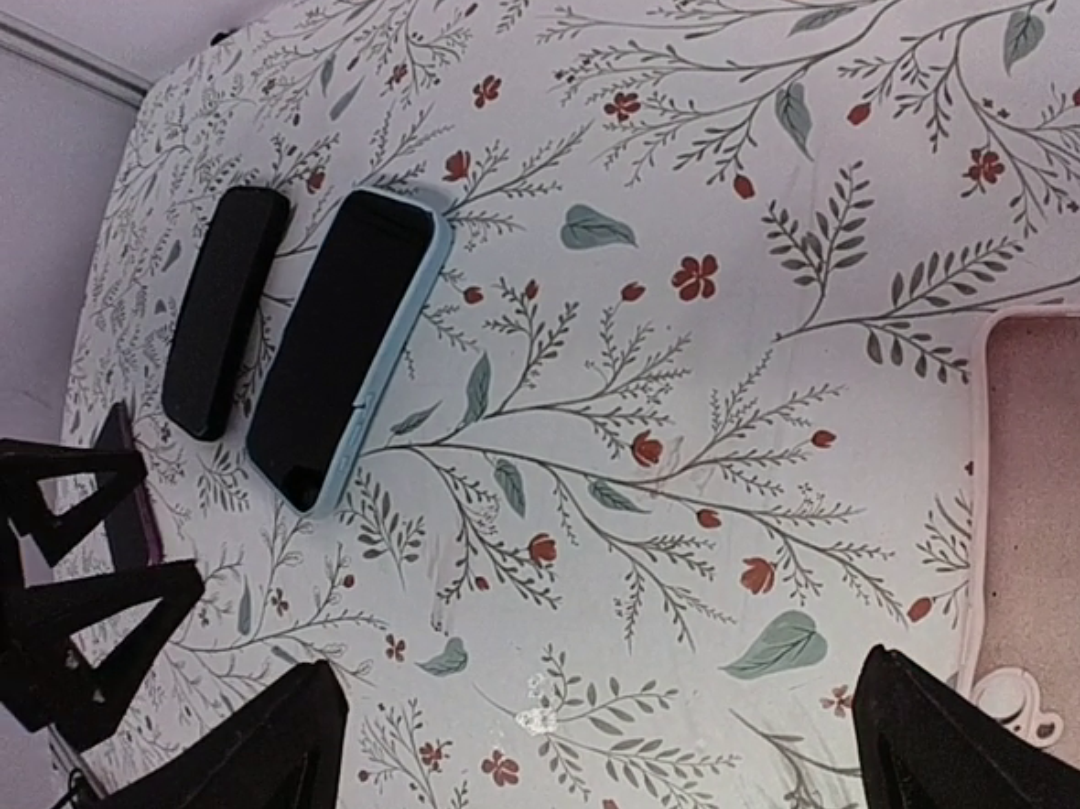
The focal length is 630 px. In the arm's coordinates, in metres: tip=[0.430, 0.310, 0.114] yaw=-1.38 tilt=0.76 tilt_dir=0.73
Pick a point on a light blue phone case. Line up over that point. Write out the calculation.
Light blue phone case: at (436, 253)
Where the gripper would land: (740, 603)
Error right in the picture ≈ -0.115 m
Error up in the picture ≈ 0.136 m
Picture right, in the arm's axes = (cos(yaw), sin(yaw)) = (cos(-1.38), sin(-1.38)) = (0.190, -0.982)
Picture up, in the arm's axes = (-sin(yaw), cos(yaw)) = (0.982, 0.190)
Move = error right × picture right + error up × picture up = -0.115 × (0.190, -0.982) + 0.136 × (0.982, 0.190) = (0.112, 0.139) m
Target = tip + move = (0.430, 0.310) + (0.112, 0.139) = (0.542, 0.449) m
Distance to move = √(0.112² + 0.139²) = 0.179 m
Already lined up (within 0.02 m)? 0.179 ≥ 0.02, so no
